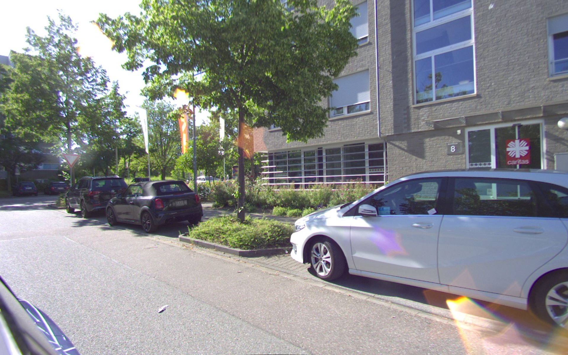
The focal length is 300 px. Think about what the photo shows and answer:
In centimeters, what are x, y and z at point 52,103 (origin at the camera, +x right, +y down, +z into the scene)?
(-1231, -383, 1601)

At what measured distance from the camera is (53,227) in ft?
31.5

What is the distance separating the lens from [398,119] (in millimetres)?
11530

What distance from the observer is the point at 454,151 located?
10.3m

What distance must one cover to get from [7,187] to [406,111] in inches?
1812

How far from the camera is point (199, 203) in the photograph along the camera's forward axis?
29.7 feet

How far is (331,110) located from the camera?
571 cm

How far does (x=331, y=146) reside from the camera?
46.8 feet

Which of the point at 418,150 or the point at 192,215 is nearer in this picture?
the point at 192,215

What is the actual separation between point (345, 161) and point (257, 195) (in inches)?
179

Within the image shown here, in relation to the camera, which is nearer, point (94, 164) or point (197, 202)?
point (197, 202)

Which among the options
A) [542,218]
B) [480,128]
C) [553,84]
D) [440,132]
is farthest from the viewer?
[440,132]

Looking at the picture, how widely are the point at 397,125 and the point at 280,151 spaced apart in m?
6.75

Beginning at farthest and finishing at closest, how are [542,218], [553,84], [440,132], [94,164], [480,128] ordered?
[94,164], [440,132], [480,128], [553,84], [542,218]

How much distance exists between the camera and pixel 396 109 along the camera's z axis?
11618 mm

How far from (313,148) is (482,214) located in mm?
12018

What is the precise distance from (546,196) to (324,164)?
11708 mm

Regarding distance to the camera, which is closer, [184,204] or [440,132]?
[184,204]

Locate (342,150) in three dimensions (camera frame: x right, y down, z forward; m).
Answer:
(2.94, -1.20, 13.87)

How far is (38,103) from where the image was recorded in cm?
1491

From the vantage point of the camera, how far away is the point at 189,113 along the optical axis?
7.30 meters

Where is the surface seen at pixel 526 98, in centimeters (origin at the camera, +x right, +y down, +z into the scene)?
(751, -229, 899)

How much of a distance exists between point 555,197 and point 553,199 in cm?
12
